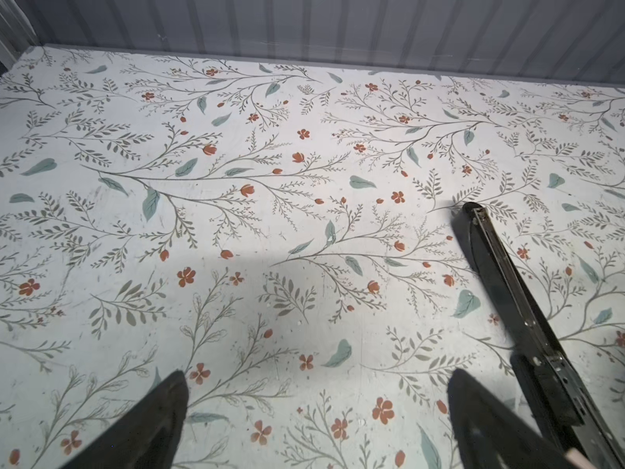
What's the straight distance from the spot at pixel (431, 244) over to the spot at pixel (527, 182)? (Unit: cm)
Around 17.3 cm.
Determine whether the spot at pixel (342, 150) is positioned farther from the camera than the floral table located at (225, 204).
Yes.
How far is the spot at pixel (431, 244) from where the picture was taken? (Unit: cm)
It's roughly 27.8 cm from the lens.
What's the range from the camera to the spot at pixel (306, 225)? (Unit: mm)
I'd say 278 mm.
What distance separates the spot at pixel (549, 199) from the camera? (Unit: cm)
31.9 cm or so.
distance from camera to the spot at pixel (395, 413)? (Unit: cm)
20.4 cm or so.
